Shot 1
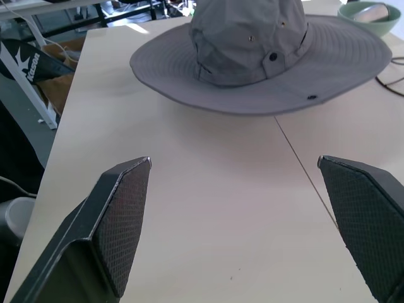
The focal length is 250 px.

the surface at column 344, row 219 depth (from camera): 8.5 centimeters
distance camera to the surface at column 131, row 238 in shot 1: 7.6 centimeters
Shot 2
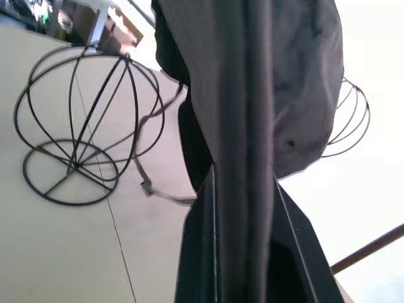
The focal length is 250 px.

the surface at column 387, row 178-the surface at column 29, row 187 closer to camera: the surface at column 29, row 187
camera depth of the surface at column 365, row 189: 65.3 centimeters
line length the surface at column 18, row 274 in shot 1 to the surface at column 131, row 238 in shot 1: 28.3 centimeters
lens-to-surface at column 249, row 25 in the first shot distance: 29.7 centimeters
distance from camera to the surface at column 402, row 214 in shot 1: 6.0 centimeters
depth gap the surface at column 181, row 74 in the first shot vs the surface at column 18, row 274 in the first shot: 11.2 centimeters
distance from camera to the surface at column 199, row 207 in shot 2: 7.2 centimeters
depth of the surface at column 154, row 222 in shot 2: 35.5 centimeters
